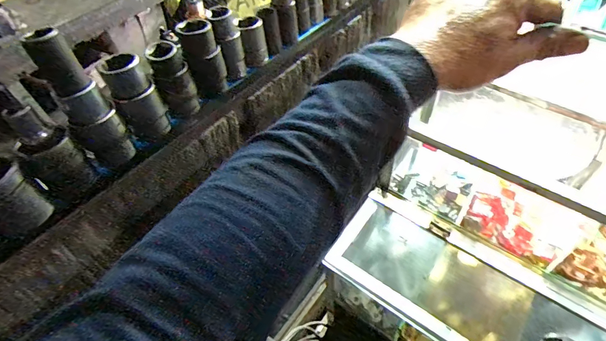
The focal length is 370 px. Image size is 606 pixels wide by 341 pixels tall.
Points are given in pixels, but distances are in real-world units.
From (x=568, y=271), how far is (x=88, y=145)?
0.447 meters

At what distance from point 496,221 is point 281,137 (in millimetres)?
303

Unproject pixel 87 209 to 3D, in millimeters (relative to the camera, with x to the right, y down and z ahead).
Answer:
(-150, 27, 263)

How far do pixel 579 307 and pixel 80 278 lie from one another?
1.510 feet

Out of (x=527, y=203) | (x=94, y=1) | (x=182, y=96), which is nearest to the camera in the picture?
(x=182, y=96)

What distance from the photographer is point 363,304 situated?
0.465 m

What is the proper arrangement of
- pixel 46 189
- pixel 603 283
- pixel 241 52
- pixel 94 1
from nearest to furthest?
1. pixel 46 189
2. pixel 241 52
3. pixel 603 283
4. pixel 94 1

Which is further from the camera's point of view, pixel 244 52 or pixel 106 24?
pixel 106 24

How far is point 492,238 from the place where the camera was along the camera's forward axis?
407 millimetres

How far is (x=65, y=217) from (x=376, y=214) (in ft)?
1.044

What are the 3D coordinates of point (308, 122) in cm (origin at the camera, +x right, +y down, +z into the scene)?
(0.4, -3.2, 24.4)

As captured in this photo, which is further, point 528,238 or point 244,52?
point 528,238

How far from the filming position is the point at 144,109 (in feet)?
0.869

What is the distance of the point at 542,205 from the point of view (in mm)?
428

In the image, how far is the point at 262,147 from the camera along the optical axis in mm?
245

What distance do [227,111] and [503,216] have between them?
1.076ft

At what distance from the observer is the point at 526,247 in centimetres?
39.2

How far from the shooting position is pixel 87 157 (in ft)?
0.810

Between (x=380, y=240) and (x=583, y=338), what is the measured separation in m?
0.258

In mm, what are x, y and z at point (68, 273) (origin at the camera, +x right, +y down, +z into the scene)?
(-163, 71, 264)

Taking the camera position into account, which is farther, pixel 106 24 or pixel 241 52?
pixel 106 24

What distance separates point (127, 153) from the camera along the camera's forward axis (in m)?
0.270

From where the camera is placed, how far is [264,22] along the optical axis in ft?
1.068
